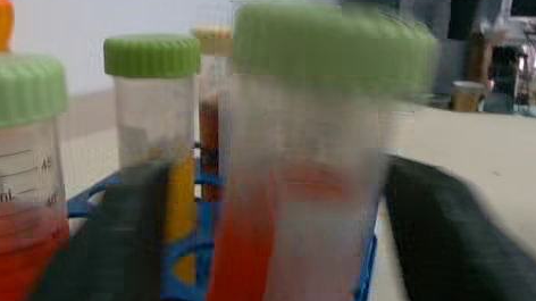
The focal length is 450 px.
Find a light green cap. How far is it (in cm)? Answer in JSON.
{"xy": [133, 56], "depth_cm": 14.7}
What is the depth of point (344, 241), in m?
0.084
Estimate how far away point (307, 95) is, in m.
0.073
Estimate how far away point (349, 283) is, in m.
0.090
